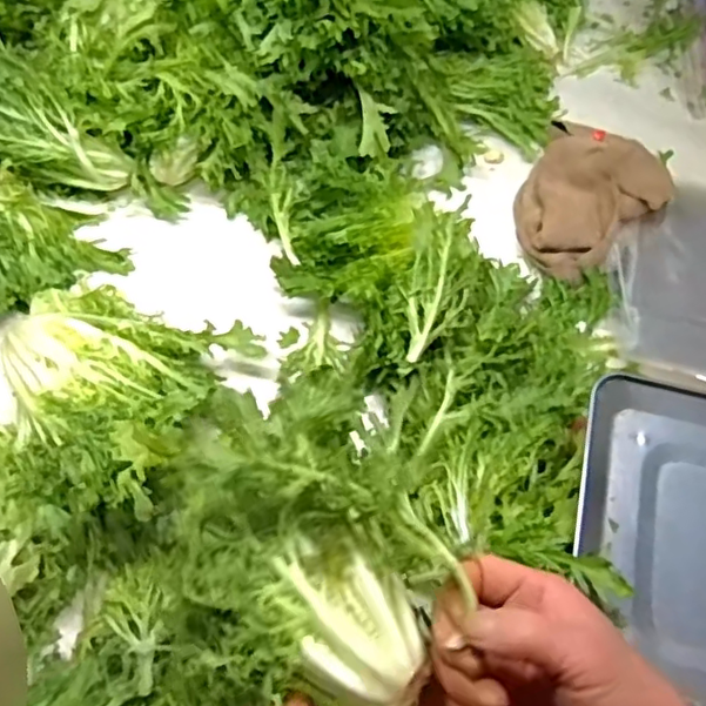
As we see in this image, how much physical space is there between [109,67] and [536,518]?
1.946 feet

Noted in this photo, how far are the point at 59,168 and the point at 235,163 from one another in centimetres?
18.6

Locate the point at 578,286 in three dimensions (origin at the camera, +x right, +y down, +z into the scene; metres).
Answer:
(0.227, -0.069, 0.695)

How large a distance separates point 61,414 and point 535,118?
1.946ft

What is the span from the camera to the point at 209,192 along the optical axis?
2.500ft

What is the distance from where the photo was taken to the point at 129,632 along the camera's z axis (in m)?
0.531

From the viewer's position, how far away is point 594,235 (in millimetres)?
702

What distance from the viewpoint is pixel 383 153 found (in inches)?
28.41

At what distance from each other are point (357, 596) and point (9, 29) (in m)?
0.683

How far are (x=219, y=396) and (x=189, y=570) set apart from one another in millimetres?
248

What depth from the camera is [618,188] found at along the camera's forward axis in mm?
725

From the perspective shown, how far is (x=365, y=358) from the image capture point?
2.090 ft

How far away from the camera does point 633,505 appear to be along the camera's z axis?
1.652 ft

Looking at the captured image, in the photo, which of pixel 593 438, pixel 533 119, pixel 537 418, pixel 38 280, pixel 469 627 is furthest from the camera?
pixel 533 119

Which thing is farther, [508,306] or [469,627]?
[508,306]

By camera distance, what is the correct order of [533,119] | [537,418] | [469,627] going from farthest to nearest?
[533,119] → [537,418] → [469,627]

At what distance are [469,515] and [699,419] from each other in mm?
187

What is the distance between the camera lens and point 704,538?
1.623ft

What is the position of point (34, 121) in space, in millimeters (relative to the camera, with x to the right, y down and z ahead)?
(-324, -238, 720)

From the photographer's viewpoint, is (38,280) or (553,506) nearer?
(553,506)

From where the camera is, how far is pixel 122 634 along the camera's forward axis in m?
0.528

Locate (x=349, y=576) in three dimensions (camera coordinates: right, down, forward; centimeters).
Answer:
(-0.1, 11.3, 36.6)

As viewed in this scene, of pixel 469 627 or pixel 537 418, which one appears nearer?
pixel 469 627
